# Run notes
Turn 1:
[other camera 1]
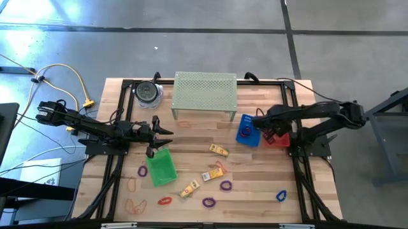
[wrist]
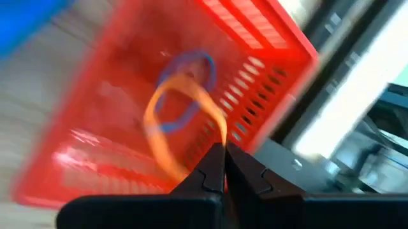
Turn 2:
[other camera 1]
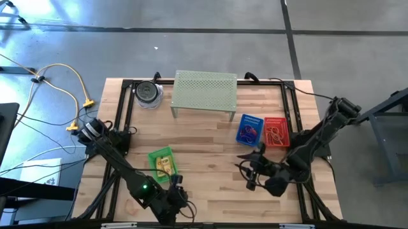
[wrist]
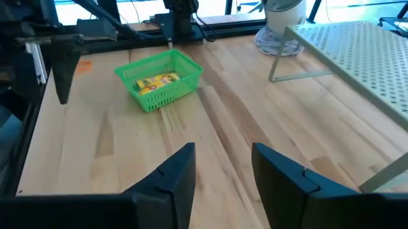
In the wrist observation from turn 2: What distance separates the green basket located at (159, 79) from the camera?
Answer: Approximately 46 cm.
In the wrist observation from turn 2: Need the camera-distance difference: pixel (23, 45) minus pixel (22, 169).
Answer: Something like -7 cm.
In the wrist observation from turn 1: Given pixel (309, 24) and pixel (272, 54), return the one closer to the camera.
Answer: Looks like pixel (272, 54).
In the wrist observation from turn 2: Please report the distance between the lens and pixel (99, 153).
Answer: 34 cm from the camera.
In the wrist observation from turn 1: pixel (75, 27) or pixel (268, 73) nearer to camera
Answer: Pixel (75, 27).
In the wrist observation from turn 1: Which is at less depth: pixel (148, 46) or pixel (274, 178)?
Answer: Pixel (274, 178) is closer to the camera.
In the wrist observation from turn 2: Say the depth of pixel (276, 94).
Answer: Depth: 48 cm.
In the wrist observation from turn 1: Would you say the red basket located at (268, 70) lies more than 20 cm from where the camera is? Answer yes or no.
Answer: no
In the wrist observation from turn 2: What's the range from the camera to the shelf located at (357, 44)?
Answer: About 38 cm.
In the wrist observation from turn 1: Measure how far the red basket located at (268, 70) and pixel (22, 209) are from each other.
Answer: It's about 22 cm.
